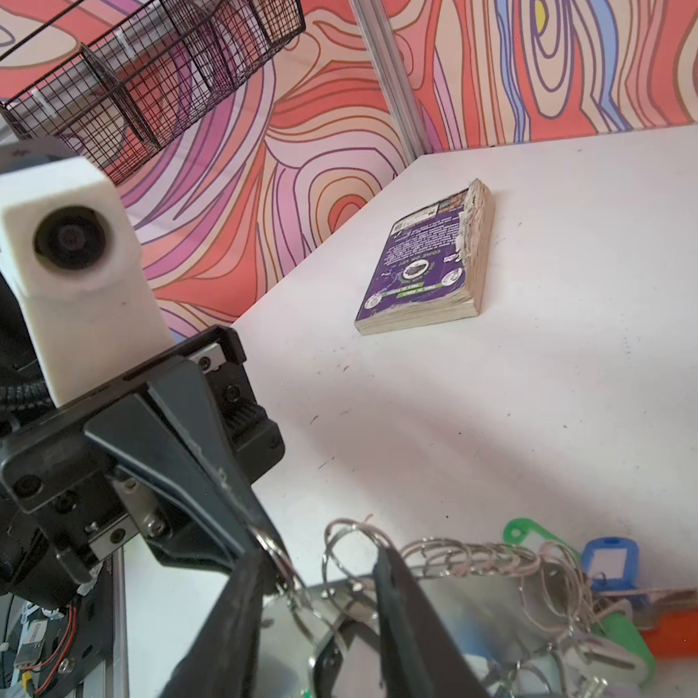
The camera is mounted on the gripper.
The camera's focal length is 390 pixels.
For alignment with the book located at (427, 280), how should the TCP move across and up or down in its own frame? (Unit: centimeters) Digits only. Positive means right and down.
+12.2, +3.7

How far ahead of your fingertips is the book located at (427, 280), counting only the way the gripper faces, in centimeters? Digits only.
32.9

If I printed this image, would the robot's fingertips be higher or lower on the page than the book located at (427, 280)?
lower

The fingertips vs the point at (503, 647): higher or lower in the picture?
higher

